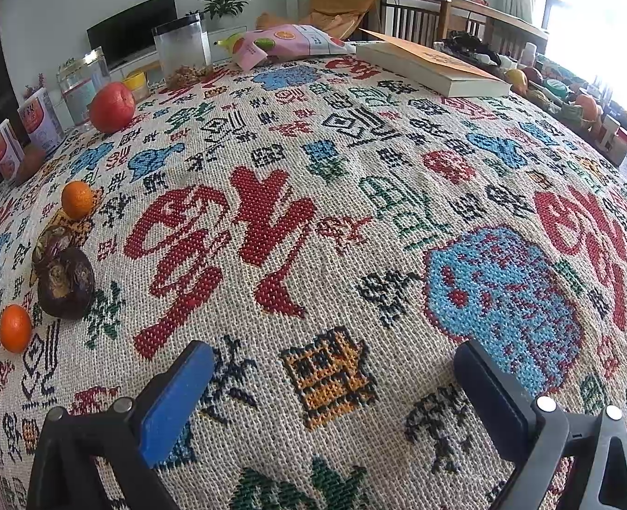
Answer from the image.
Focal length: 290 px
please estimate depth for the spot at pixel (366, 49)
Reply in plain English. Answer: It's roughly 34.8 cm from the lens.
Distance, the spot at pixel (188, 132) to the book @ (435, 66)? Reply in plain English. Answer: Around 29.1 cm, point to point.
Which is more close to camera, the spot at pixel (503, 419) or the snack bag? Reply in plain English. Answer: The closer one is the spot at pixel (503, 419).
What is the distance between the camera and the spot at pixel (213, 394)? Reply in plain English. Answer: Looks like 10.1 cm.
